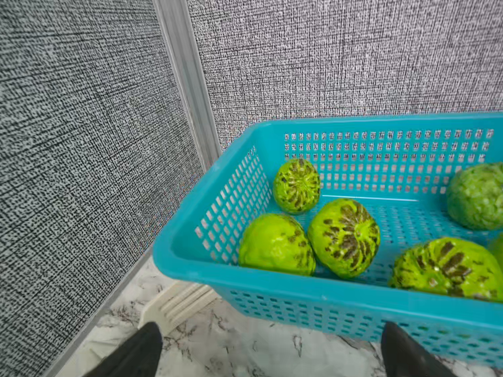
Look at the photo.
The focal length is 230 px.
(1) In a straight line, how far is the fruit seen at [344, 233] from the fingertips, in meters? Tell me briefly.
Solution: 0.130 m from the fingertips.
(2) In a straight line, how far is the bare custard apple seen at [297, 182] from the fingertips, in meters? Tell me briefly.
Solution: 0.207 m from the fingertips.
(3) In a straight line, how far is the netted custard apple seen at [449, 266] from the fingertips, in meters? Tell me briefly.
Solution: 0.141 m from the fingertips.
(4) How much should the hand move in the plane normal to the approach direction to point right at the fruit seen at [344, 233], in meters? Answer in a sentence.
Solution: Go 0.070 m right and 0.024 m down.
